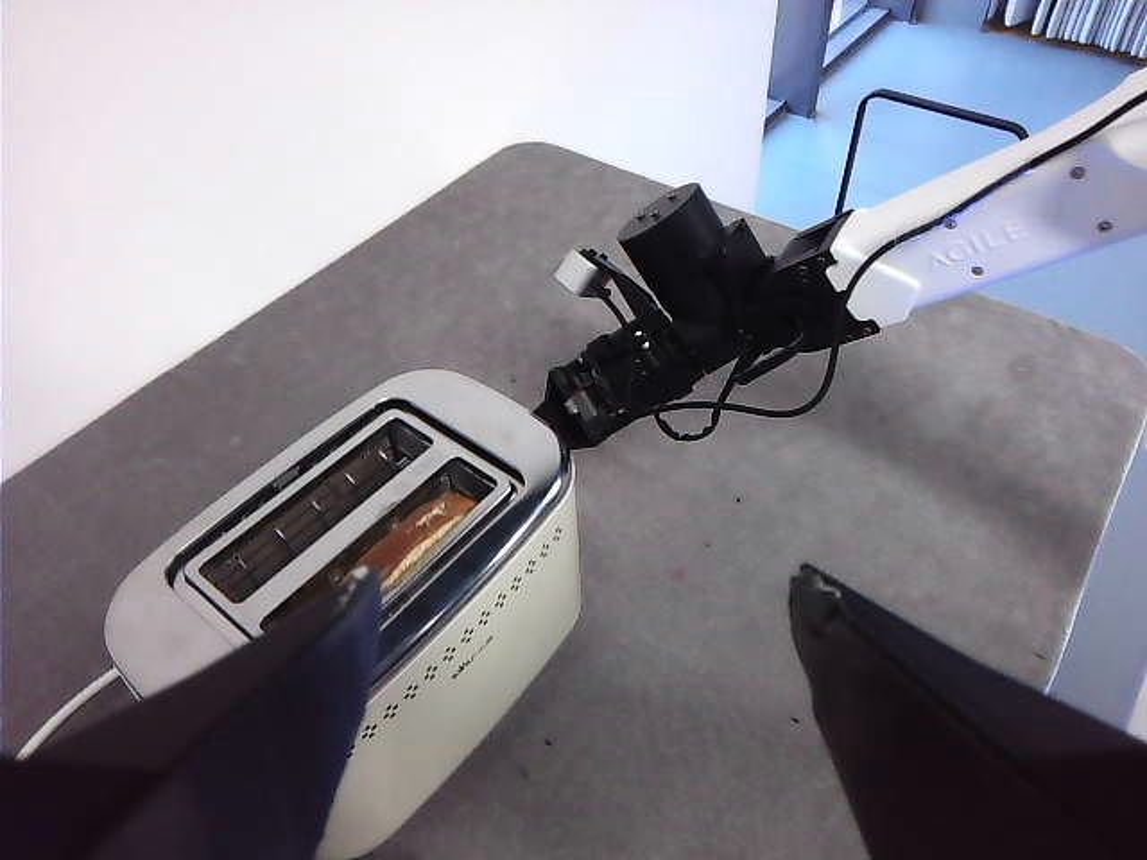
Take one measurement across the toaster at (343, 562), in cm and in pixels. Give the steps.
Physical size ≈ 21.6 cm
Edge pixels: (248, 477), (506, 709)
Size in pixels = sqrt((506 - 248)^2 + (709 - 477)^2) = 347 px
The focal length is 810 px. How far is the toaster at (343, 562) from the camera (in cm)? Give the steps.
Depth = focal length * physical size / size in pixels = 810 * 21.6 / 347 = 50.4 cm
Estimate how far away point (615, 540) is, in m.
0.65
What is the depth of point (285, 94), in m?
0.78
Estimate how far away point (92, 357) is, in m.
0.73
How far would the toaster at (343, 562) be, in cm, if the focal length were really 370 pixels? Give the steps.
Depth = focal length * physical size / size in pixels = 370 * 21.6 / 347 = 23.0 cm
